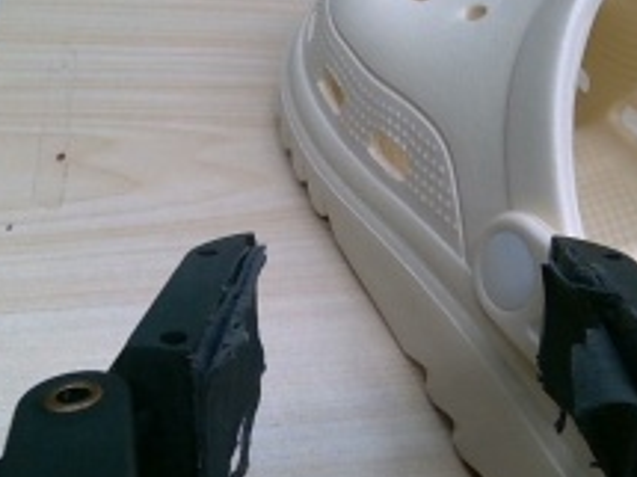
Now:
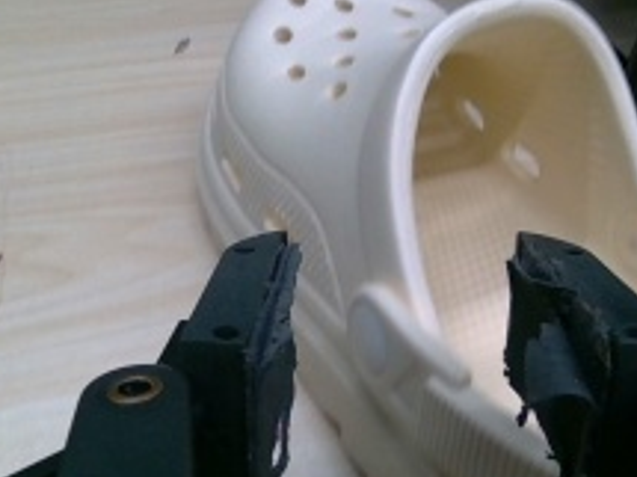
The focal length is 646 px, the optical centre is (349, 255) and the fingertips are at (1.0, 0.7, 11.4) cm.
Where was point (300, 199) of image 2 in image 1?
[424, 122]
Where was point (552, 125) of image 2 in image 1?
out of view
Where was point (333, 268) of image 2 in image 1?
[456, 198]
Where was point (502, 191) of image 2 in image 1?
[606, 153]
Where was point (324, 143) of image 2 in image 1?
[460, 64]
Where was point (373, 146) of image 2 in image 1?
[530, 62]
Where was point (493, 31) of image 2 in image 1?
out of view
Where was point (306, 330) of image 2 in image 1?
[407, 266]
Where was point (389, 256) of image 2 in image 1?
[541, 184]
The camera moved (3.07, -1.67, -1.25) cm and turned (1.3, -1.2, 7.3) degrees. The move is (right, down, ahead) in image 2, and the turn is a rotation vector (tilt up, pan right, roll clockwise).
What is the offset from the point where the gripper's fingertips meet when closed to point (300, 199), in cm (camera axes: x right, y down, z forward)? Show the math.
In image 1: (424, 122)
Lens distortion: small
With the camera's turn undone = (424, 122) rotated by (-1.3, 1.2, -7.3) degrees = (421, 128)
Shift in x = 421 − 300 = 121 px
Pixels from centre = 421 − 349 = 72 px
Depth = (focal length × move right − pixels from centre × move ahead) / shift = (646 × 3.07 − 72 × (-1.25)) / 121 = (1983.22 − (-90)) / 121 = 2073.22 / 121 = 17.1 cm
Right of the camera = (x − centre x) × depth / focal length = (300 − 349) × 17.1 / 646 = -1.3 cm
Down from the camera = (y − centre y) × depth / focal length = (199 − 255) × 17.1 / 646 = -1.5 cm
From the fingertips = (right, down, depth) − fingertips = (-1.3, -1.5, 17.1) − (1.0, 0.7, 11.4) = (-2.3, -2.2, 5.7) cm
Between the fingers? no
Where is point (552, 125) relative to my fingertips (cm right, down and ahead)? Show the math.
In image 1: out of view, so can't triangulate
Depth by eye ≈ 19.1 cm
Right of the camera = (x − centre x) × depth / focal length = (552 − 349) × 19.1 / 646 = 6.0 cm
Down from the camera = (y − centre y) × depth / focal length = (125 − 255) × 19.1 / 646 = -3.8 cm
From the fingertips = (right, down, depth) − fingertips = (6.0, -3.8, 19.1) − (1.0, 0.7, 11.4) = (5.0, -4.5, 7.7) cm
Between the fingers? no
